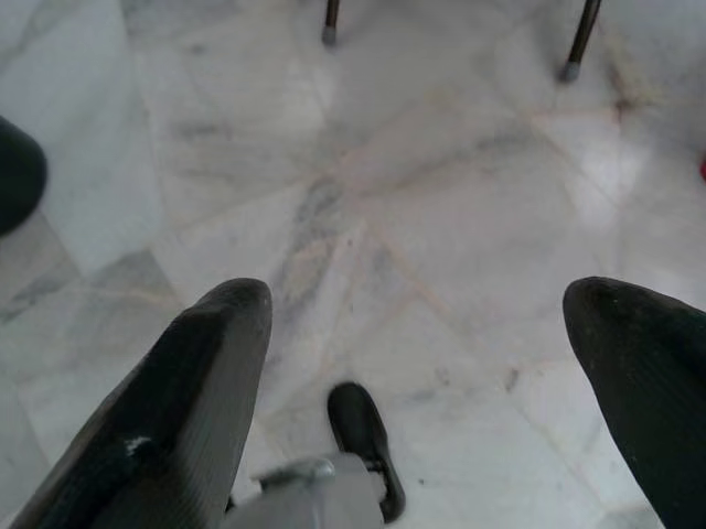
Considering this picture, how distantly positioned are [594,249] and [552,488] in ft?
1.136

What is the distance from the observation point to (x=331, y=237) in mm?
713

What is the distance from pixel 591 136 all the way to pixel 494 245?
0.239 meters

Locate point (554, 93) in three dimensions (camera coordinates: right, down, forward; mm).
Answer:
(329, -276, 726)

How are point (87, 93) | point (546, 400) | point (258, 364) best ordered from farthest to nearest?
point (87, 93) → point (546, 400) → point (258, 364)

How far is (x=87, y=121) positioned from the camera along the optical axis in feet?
2.834

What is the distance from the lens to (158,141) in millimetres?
825

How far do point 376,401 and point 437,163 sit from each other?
38.3 cm

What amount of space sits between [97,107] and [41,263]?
31.7 centimetres

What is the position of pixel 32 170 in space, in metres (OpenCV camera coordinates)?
(-0.594, -0.171, 0.828)

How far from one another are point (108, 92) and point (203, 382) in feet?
3.240

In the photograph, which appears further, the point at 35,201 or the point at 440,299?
the point at 35,201

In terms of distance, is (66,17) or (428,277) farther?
(66,17)

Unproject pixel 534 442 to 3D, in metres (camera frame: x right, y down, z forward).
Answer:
(0.254, 0.252, 0.622)

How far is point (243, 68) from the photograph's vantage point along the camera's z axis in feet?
2.739

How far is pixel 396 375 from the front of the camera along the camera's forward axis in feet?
2.168

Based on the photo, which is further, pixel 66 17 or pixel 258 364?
pixel 66 17

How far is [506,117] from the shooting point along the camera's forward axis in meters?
0.727

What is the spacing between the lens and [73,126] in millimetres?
867

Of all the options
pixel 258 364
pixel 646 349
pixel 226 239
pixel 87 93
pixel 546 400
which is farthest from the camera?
pixel 87 93

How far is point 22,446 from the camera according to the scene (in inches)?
29.29

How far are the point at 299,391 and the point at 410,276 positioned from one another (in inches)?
9.58

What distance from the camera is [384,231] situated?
70.4 cm
